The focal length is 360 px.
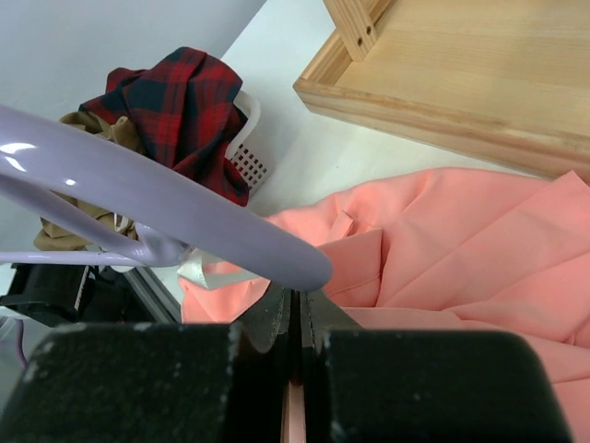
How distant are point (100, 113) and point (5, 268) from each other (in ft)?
0.724

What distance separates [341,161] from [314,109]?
10.3 cm

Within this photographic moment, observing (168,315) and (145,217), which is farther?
(168,315)

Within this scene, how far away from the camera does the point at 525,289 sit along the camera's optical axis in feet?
0.881

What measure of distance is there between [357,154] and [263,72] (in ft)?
0.975

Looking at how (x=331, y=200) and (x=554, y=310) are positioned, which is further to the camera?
(x=331, y=200)

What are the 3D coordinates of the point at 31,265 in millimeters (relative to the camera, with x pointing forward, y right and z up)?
(436, -327, -51)

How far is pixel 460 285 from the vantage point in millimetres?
298

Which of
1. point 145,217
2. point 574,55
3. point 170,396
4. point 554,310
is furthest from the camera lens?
point 574,55

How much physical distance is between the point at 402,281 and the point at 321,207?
13.5cm

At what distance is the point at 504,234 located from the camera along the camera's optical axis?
301 millimetres

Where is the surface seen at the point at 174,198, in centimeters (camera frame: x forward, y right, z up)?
(6.3, -2.2, 0.4)

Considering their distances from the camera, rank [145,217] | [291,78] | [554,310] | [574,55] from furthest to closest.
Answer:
[291,78]
[574,55]
[554,310]
[145,217]

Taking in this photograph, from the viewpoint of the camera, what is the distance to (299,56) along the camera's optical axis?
60.5cm

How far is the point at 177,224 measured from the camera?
0.064 m

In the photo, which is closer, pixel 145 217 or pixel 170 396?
pixel 170 396

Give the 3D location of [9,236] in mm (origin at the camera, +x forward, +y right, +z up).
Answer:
(690, -561, -25)

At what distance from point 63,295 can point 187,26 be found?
57.5cm

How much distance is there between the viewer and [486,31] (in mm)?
426

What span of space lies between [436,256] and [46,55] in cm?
70.6

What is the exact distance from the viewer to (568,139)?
0.918 feet

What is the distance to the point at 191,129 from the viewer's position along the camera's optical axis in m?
0.378

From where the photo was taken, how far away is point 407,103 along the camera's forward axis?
0.379 metres
